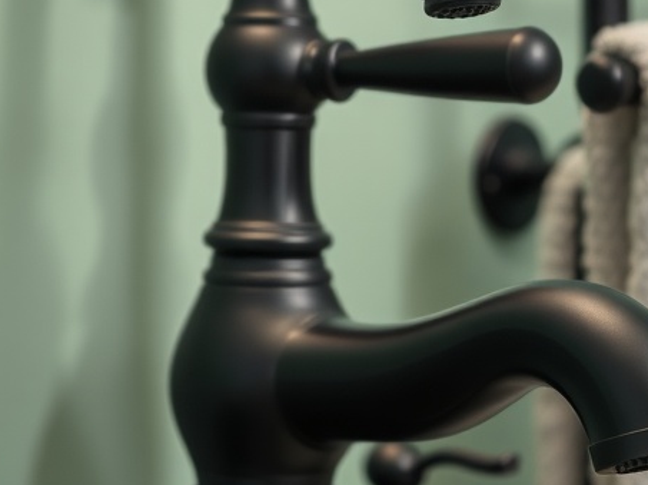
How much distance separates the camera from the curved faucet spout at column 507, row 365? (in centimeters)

75.2

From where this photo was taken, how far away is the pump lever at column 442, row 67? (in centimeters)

75.7

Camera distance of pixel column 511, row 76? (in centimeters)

73.7

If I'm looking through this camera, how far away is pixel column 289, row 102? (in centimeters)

82.3

